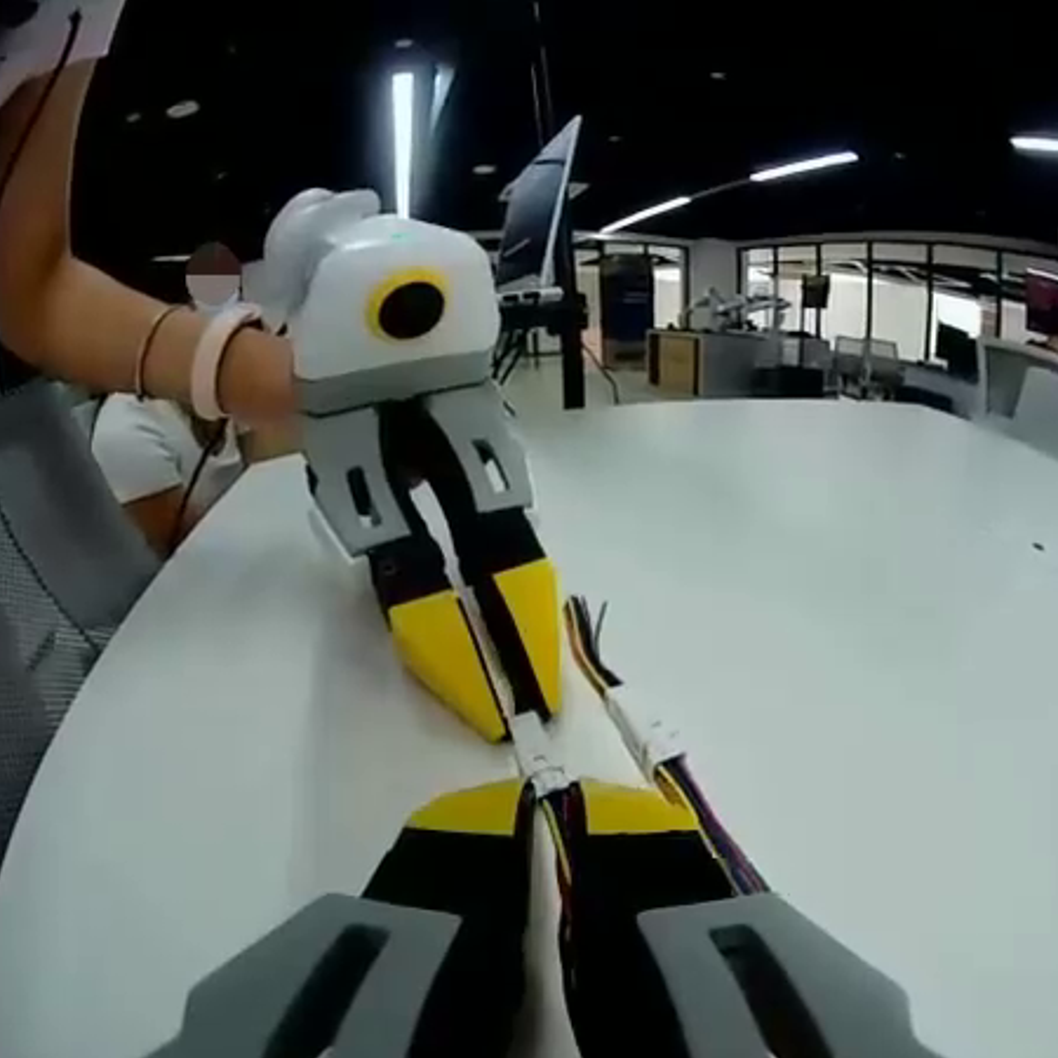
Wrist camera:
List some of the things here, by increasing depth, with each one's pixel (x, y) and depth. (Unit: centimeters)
1. white wristband: [205, 367]; 18.8 cm
2. computer monitor: [532, 219]; 56.3 cm
3. computer monitor: [814, 288]; 347.1 cm
4. gray mesh office chair: [882, 365]; 373.3 cm
5. gray mesh office chair: [849, 356]; 400.5 cm

